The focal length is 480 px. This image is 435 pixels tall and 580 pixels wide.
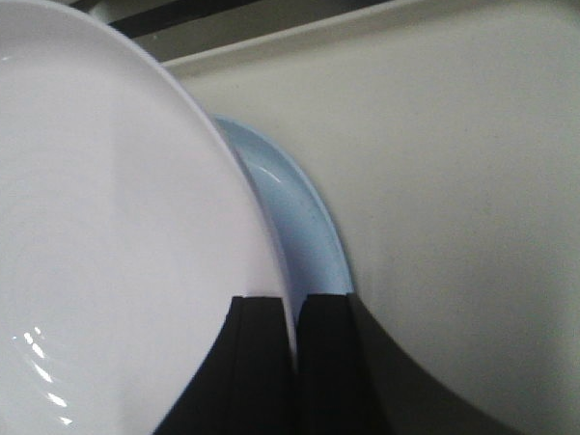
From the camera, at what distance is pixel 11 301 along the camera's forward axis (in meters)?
0.170

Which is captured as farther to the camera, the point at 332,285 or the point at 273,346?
the point at 332,285

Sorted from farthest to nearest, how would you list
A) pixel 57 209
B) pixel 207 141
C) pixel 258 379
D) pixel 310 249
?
pixel 310 249, pixel 57 209, pixel 207 141, pixel 258 379

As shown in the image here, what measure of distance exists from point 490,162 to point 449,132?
0.018 meters

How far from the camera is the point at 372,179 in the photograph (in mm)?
177

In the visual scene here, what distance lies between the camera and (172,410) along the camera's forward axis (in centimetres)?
7.4

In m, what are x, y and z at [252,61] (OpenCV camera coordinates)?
(-0.018, -0.074, 0.224)

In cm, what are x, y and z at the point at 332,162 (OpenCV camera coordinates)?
(1.7, -2.2, 18.8)

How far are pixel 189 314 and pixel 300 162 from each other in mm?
80

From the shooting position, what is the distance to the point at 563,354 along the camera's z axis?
135 mm

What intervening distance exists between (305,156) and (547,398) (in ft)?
0.383

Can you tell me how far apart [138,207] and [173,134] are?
27mm

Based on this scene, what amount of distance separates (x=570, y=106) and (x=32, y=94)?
168mm

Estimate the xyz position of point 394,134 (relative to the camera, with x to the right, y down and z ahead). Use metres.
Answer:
(0.039, -0.031, 0.177)

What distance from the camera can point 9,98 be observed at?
6.13 inches

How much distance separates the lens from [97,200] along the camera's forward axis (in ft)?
0.500

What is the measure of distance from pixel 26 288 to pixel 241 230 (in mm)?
87

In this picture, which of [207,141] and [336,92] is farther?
[336,92]

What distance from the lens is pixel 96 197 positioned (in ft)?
0.500

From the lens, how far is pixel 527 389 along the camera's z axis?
13.8 cm

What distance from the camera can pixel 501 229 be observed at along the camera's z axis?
0.151m

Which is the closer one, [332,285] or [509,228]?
[509,228]

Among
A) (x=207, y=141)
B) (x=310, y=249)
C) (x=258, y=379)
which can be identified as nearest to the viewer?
(x=258, y=379)
